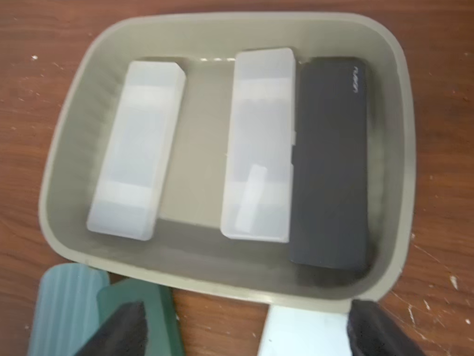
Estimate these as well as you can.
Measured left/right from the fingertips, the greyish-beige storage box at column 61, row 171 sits 19.0 cm left.
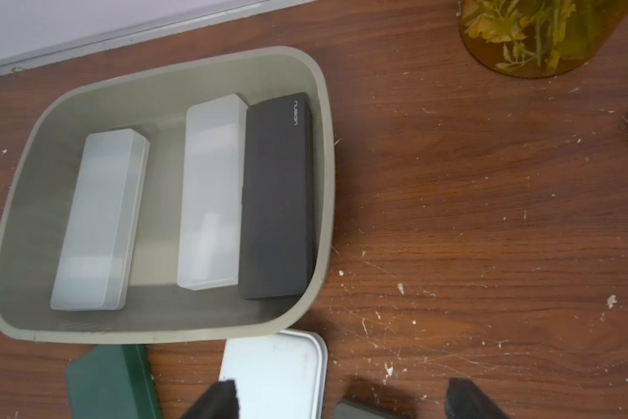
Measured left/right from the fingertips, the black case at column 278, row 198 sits 4.8 cm left.
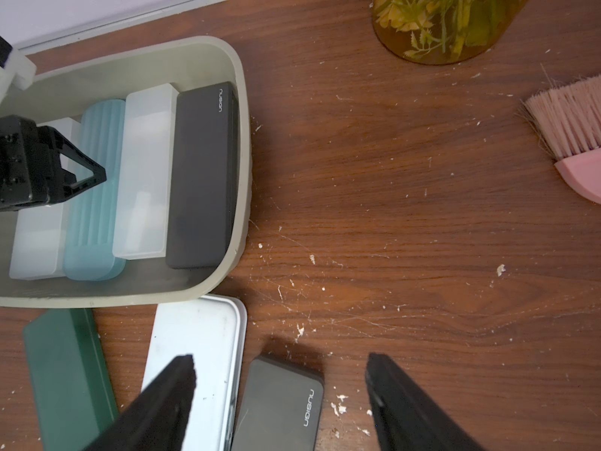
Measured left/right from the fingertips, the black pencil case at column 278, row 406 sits 0.9 cm right.
